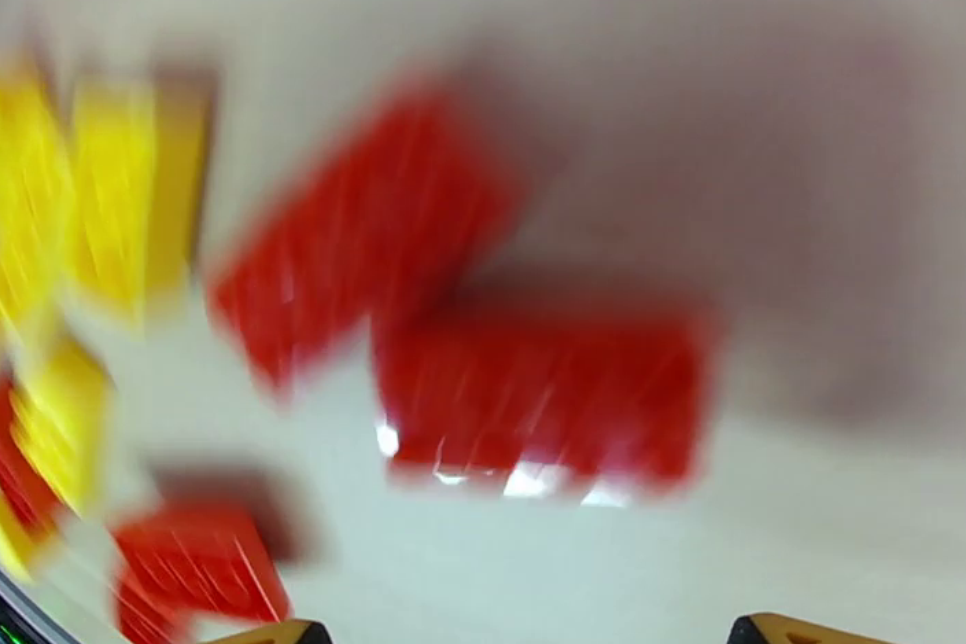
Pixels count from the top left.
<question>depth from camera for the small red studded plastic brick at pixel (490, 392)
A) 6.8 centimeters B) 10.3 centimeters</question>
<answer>B)</answer>
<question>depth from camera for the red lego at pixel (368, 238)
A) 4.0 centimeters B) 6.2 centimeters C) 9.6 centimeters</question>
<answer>C)</answer>
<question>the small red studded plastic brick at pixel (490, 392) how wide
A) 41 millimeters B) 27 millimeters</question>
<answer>B)</answer>
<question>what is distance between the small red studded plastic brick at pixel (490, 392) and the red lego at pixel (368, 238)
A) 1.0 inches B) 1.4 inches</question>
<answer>B)</answer>
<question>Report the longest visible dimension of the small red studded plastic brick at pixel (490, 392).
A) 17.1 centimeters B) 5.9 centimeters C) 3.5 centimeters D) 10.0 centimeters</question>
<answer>B)</answer>
